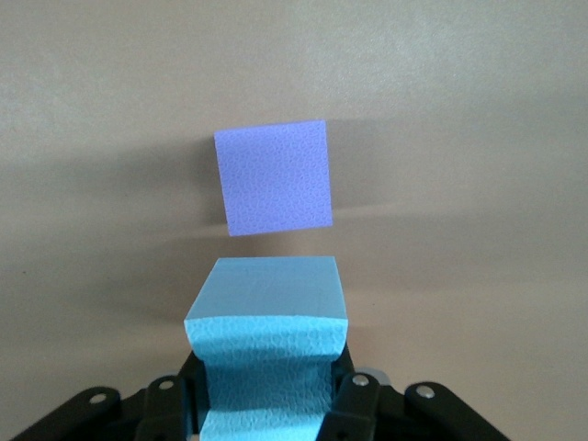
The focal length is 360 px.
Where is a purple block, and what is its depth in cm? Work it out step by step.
Position in the image: (274, 177)
Edge pixels: (220, 184), (329, 172)
Span in pixels = √((329 - 220)² + (184 - 172)²) = 110 px
True span ≈ 5.8 cm
Depth = focal length × true span / span in pixels = 360 × 5.8 / 110 = 19.0 cm
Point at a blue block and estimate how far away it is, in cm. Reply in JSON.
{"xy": [268, 344], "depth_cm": 12.4}
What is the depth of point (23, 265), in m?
0.263
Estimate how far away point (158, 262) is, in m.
0.266
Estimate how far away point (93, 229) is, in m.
0.257
